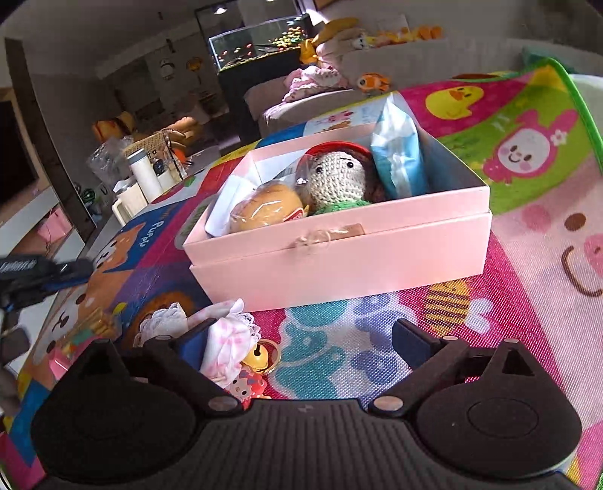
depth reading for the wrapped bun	195 mm
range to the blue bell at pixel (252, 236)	Not in the image
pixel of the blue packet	(396, 150)
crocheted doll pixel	(337, 176)
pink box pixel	(339, 259)
